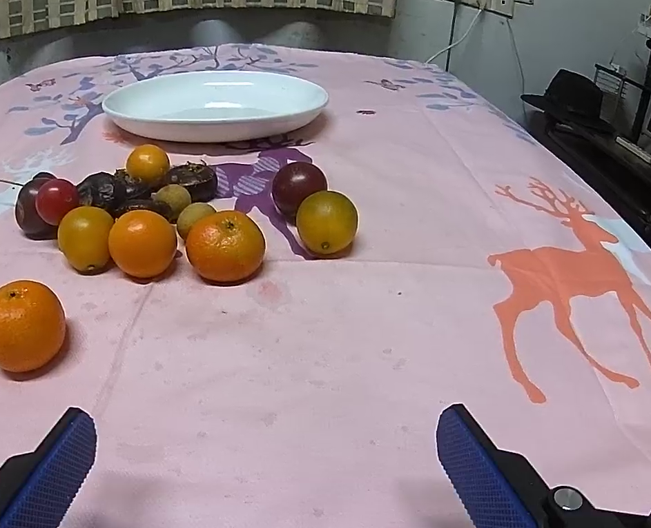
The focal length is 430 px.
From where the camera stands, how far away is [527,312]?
232 mm

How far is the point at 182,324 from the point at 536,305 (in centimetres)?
20.5

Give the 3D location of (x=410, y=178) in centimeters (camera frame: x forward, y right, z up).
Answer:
(36.4, 7.5, 7.5)

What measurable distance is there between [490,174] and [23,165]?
464 millimetres

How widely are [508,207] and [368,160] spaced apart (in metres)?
0.135

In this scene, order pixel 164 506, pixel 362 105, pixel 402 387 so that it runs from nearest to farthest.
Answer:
pixel 164 506, pixel 402 387, pixel 362 105

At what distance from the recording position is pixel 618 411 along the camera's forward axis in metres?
0.178

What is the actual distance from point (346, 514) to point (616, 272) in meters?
0.283

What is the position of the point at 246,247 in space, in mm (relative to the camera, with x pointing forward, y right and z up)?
(222, -42, 9)

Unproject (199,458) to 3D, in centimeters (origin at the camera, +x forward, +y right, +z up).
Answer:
(14.0, -4.5, -7.2)

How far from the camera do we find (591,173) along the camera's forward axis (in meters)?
0.994

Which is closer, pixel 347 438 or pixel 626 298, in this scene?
pixel 347 438

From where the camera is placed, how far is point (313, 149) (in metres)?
0.398

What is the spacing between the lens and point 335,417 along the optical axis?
0.538 ft

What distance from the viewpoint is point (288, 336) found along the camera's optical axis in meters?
0.200

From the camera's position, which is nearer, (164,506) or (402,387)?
(164,506)

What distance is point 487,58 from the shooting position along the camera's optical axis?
123.7 centimetres

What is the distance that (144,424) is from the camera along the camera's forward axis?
0.148 meters

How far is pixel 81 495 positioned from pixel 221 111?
45.0 centimetres

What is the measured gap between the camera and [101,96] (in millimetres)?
529

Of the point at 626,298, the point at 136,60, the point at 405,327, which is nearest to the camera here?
the point at 405,327

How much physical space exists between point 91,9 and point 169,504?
4.012 ft

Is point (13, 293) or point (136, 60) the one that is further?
point (136, 60)
